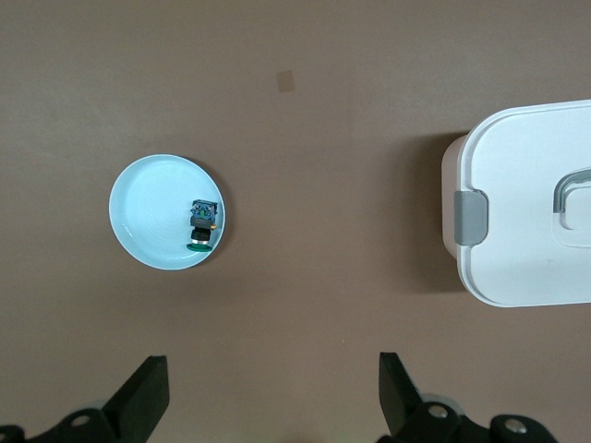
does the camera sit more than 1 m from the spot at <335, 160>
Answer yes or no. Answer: No
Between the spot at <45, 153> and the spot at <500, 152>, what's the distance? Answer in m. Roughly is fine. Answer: Somewhere around 0.65 m.
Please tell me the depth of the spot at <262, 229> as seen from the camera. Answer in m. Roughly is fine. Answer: The camera is 0.58 m from the spot at <262, 229>.
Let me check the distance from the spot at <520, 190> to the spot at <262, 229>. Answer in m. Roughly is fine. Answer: roughly 0.36 m
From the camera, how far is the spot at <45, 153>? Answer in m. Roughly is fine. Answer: The camera is 0.57 m from the spot at <45, 153>.
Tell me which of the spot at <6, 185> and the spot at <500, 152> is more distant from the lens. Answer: The spot at <6, 185>, it's more distant.
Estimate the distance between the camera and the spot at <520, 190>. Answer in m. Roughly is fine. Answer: 0.40 m from the camera.
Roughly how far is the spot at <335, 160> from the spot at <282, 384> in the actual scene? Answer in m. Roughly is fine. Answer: Roughly 0.40 m in a straight line.
